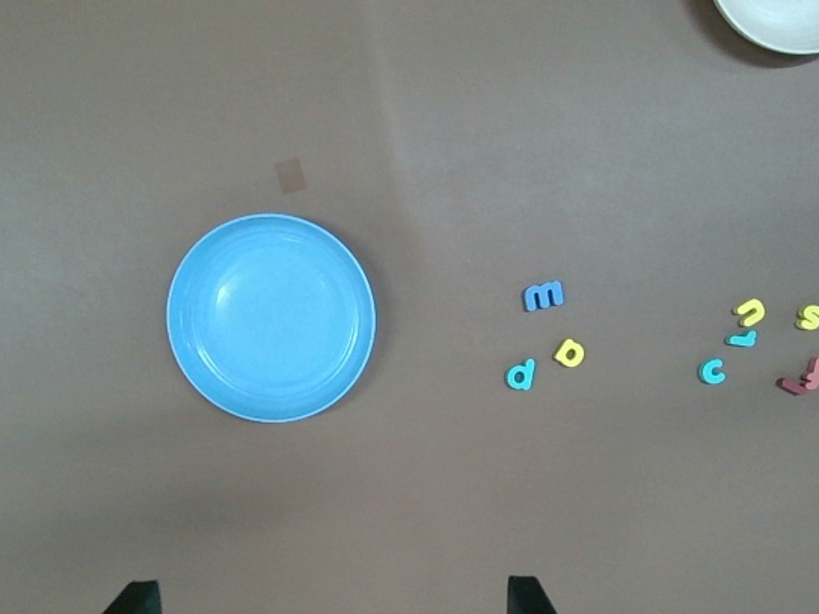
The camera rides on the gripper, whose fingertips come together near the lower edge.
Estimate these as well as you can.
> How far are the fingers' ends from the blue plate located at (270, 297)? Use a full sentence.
The blue plate located at (270, 297) is located 17.0 inches from the end effector's fingertips.
